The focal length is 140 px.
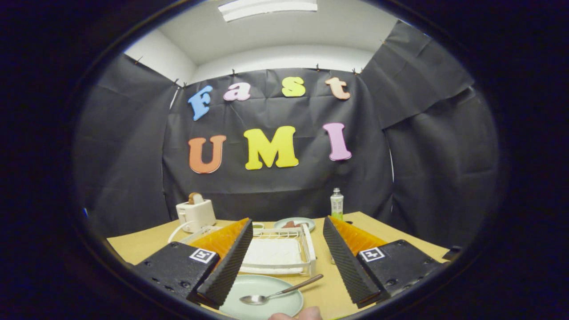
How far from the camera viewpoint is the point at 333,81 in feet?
3.447

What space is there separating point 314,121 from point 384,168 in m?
0.672

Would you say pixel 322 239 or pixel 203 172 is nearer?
pixel 322 239

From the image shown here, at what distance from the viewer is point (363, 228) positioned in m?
0.508

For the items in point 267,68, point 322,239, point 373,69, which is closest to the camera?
point 322,239

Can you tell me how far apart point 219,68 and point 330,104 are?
1.275 metres

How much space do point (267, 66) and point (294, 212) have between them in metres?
1.496

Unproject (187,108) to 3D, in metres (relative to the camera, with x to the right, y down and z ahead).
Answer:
(-0.876, -0.546, 0.921)

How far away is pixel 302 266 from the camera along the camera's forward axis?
231 millimetres

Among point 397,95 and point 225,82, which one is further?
point 225,82

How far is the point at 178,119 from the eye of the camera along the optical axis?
0.893 metres

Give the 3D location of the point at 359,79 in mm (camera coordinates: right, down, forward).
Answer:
(709, -956, 1050)

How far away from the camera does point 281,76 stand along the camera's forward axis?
1.033 meters

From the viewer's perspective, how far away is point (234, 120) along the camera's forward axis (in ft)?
3.068

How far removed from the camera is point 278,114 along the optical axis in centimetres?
97.0

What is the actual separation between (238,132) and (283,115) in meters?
0.343

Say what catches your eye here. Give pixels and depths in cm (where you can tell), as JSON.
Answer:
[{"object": "bottle", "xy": [336, 204], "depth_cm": 59.0}, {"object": "toaster", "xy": [195, 214], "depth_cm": 49.4}, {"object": "plate", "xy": [262, 309]}, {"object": "white dish rack", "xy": [306, 254]}, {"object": "table", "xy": [391, 235], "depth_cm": 36.1}, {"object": "spoon", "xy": [277, 293]}]

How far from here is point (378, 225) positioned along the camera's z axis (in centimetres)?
50.6
